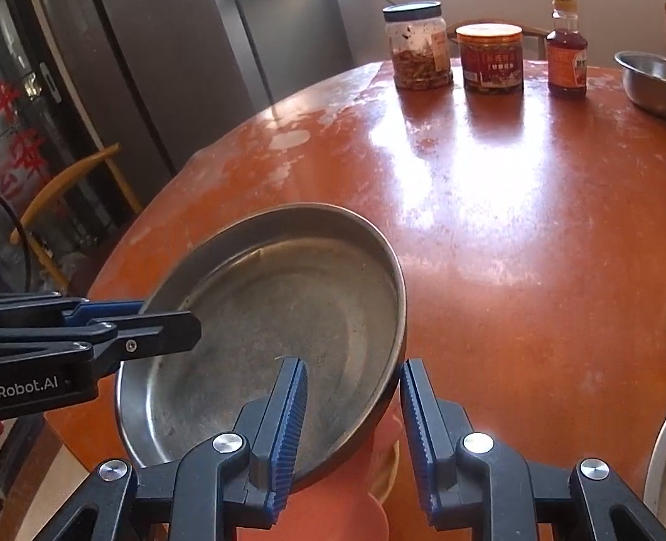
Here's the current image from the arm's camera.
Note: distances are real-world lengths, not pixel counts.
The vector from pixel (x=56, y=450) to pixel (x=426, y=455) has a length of 64 inches.
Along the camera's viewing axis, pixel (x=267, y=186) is 17 inches out.
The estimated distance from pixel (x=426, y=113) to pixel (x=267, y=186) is 9 inches.
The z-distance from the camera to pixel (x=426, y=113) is 19 inches.
